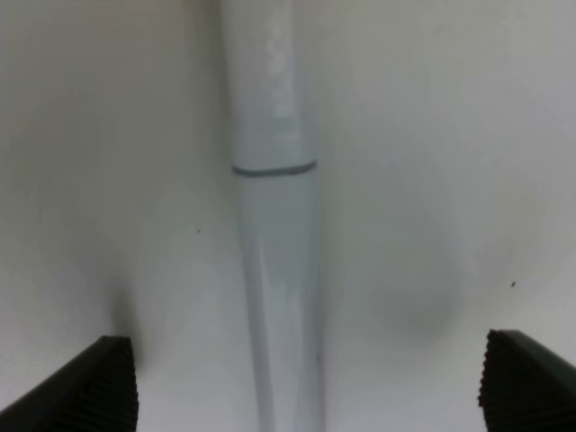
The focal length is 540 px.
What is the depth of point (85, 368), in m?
0.103
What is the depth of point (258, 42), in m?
0.093
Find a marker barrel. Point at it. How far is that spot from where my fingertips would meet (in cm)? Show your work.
Where the fingertips would meet: pixel (307, 351), depth ≈ 12.4 cm
Marker barrel: pixel (274, 225), depth ≈ 10.7 cm
Forward = object depth - fingertip depth = 10.7 - 12.4 = -1.7 cm
Right of the fingertips ≈ -0.7 cm
Down from the fingertips ≈ -2.9 cm
Straight-line distance = √(forward² + right² + down²) = √((-1.7)² + (-0.7)² + (-2.9)²) = 3.4 cm
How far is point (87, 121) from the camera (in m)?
0.097
